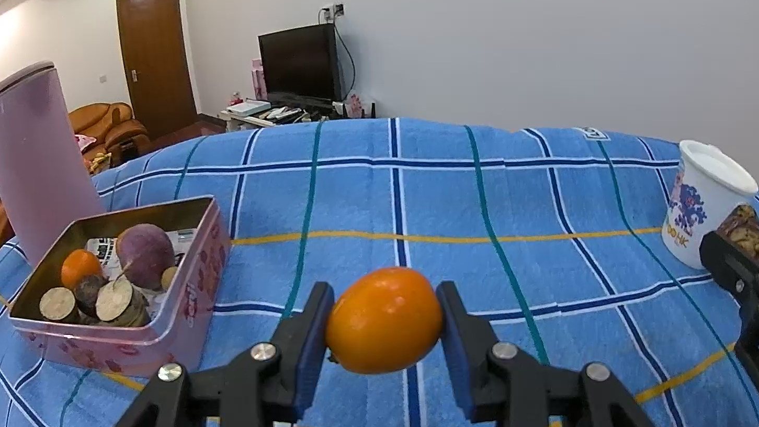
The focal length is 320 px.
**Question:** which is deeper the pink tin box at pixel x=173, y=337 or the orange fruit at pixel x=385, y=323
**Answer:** Looks like the pink tin box.

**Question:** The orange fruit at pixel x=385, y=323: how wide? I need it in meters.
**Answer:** About 0.038m, judging by the image.

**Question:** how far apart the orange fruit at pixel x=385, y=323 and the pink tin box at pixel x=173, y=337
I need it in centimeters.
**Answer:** Close to 13.6cm.

